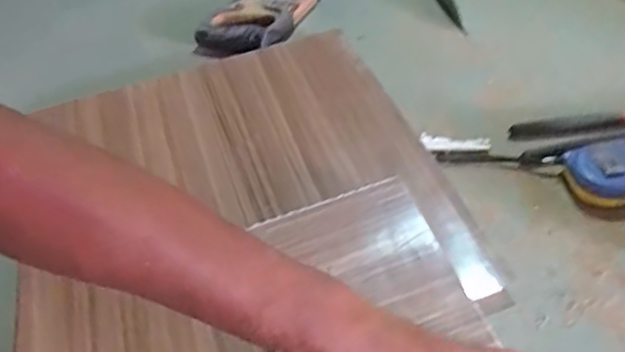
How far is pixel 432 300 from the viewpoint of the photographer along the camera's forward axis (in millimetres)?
486

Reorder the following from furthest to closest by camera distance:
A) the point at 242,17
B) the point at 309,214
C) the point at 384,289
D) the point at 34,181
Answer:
the point at 242,17
the point at 309,214
the point at 384,289
the point at 34,181

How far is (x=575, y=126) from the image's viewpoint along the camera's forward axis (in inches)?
25.92

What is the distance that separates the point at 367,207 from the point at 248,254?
221 mm

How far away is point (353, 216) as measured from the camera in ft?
1.80

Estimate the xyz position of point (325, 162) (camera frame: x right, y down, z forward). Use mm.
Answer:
(15, -15, 663)

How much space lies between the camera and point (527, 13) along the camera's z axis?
2.713 ft

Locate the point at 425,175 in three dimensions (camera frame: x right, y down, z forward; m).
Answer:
(0.116, -0.001, 0.624)

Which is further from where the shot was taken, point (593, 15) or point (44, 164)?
point (593, 15)

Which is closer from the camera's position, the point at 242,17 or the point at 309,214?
the point at 309,214

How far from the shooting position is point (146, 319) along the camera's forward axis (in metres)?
0.51

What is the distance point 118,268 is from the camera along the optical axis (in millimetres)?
326

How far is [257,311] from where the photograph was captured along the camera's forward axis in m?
0.34

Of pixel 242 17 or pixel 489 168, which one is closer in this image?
pixel 489 168

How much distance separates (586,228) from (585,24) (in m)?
0.35

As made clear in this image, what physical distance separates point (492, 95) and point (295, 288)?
0.46 metres

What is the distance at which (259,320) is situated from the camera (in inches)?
13.53

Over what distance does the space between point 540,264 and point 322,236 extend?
0.647ft

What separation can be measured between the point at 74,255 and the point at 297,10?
65.0cm

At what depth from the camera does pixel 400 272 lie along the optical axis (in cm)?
50.7

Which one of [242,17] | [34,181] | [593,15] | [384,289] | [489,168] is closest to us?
[34,181]

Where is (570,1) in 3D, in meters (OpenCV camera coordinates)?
(0.356, -0.241, 0.830)

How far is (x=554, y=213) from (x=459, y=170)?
4.13 inches
